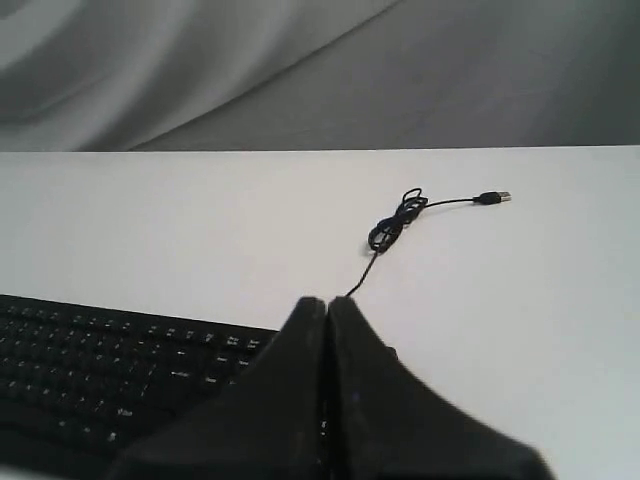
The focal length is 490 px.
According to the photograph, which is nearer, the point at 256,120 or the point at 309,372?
the point at 309,372

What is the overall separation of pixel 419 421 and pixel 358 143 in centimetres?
106.8

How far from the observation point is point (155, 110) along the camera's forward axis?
116.2 cm

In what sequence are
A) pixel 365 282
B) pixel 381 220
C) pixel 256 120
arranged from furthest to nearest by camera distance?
pixel 256 120 → pixel 381 220 → pixel 365 282

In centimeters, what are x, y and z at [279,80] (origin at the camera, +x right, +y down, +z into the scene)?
(-8.6, -29.9, 106.0)

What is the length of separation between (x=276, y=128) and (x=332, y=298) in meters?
0.73

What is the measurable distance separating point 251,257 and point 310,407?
0.47 meters

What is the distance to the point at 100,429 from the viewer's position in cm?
36.4

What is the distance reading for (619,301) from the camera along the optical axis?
0.41 metres

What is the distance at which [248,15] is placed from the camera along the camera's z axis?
0.98 m

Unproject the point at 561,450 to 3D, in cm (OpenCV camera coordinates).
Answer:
(15.6, 14.8, 32.0)

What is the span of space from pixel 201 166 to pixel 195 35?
0.42 metres

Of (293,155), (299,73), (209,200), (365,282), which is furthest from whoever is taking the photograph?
(299,73)

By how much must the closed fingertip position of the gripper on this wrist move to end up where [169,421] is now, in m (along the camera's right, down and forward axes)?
(-0.110, 0.112, 0.239)

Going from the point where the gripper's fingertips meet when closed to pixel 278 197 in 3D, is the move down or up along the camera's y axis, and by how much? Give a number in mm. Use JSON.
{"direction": "up", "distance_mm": 62}

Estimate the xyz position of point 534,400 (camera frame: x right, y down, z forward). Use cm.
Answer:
(15.2, 12.8, 35.1)

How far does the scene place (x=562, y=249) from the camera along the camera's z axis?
18.47 inches

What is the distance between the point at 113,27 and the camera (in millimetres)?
1036

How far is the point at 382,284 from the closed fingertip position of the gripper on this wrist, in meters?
0.35

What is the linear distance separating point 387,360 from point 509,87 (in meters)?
0.99

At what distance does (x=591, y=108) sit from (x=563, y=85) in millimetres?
71

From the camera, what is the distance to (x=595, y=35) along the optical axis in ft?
2.87

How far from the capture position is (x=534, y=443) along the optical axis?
12.85 inches

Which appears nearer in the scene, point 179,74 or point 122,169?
point 122,169

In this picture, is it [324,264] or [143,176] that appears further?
[143,176]

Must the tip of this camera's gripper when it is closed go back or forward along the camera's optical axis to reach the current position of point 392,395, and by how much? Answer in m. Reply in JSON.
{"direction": "back", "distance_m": 0.048}

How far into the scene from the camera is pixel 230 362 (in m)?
0.39
